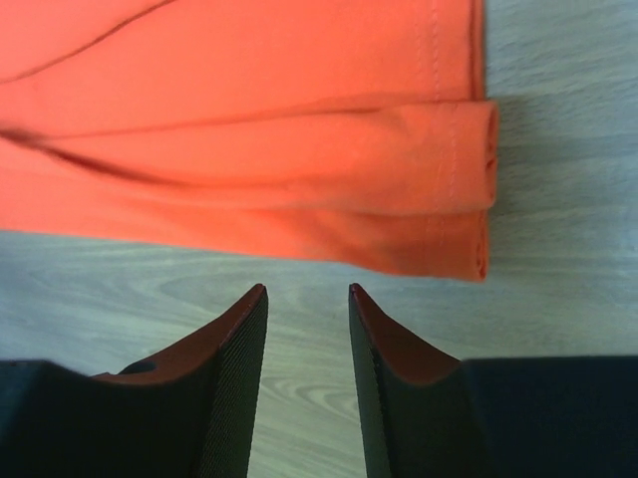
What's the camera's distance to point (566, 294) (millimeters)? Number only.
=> 143
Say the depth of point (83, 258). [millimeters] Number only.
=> 326
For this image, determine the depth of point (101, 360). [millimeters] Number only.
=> 395
